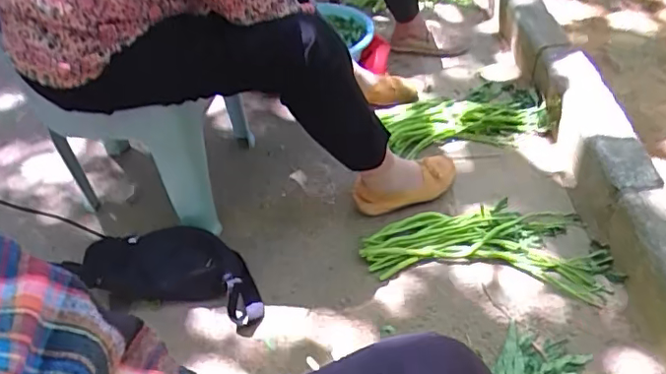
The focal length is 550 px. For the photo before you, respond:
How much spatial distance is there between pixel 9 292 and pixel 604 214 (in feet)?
3.547

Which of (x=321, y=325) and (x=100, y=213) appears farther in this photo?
(x=100, y=213)

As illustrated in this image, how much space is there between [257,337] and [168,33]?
0.522m

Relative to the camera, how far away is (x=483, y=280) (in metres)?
1.018

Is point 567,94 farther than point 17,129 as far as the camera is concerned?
No

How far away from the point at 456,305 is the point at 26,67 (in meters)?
0.798

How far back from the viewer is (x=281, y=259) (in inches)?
41.90

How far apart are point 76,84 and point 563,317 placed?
0.881m

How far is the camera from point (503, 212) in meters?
1.117

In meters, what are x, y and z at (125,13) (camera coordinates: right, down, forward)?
(-0.295, -0.248, 0.788)

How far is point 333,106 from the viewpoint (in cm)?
92.8

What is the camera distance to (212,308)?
995mm

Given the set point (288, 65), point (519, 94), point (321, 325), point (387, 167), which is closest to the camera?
point (288, 65)

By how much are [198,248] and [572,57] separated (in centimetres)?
94.7

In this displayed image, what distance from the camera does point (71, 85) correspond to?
0.828m

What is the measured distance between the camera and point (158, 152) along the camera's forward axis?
962mm

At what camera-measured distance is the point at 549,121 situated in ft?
4.268

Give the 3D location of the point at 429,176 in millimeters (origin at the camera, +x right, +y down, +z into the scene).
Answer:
(198, -21, 1141)

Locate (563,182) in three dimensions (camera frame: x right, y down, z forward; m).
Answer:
(0.508, -0.010, 1.221)

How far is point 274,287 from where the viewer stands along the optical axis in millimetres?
1037

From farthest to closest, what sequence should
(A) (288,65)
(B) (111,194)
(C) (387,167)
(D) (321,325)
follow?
(B) (111,194) → (C) (387,167) → (D) (321,325) → (A) (288,65)

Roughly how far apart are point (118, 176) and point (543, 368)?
95.7cm
